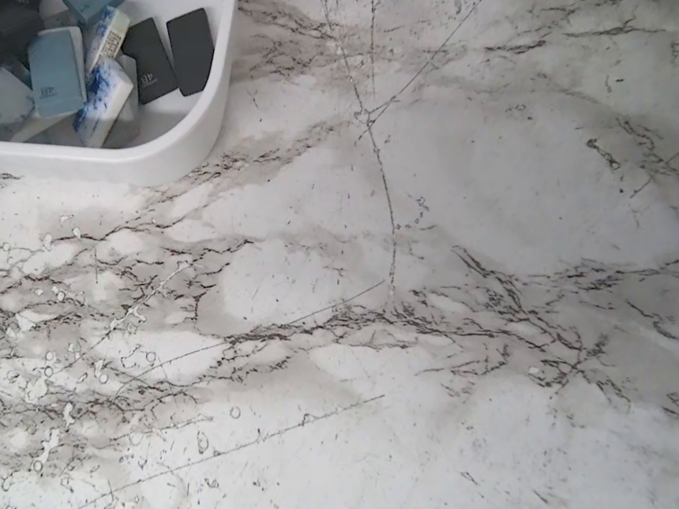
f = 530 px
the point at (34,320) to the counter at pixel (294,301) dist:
151 millimeters
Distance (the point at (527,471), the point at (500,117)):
170 millimeters
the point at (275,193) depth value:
302 millimeters
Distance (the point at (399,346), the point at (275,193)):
102 millimeters
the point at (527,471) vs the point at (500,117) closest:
the point at (527,471)
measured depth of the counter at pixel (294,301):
288 millimeters
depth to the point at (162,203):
298 millimeters
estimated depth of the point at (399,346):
286 millimeters
